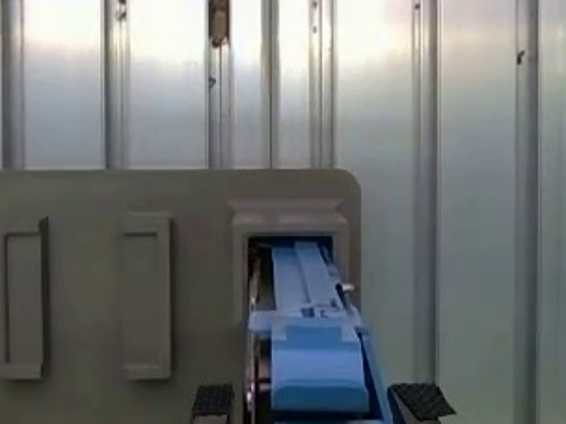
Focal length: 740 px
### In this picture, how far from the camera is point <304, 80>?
11.1 inches

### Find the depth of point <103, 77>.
11.0 inches

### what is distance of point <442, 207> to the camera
11.4 inches

